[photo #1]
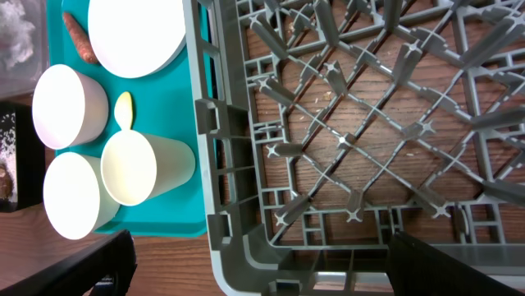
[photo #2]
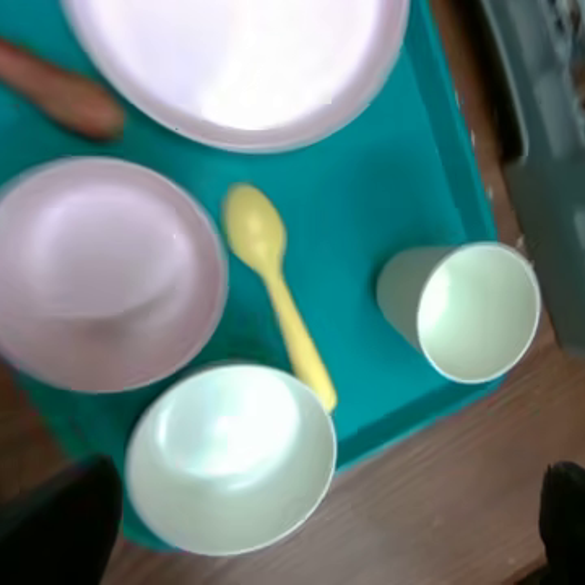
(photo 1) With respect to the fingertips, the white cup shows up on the left side of the frame.
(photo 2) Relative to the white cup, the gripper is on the left.
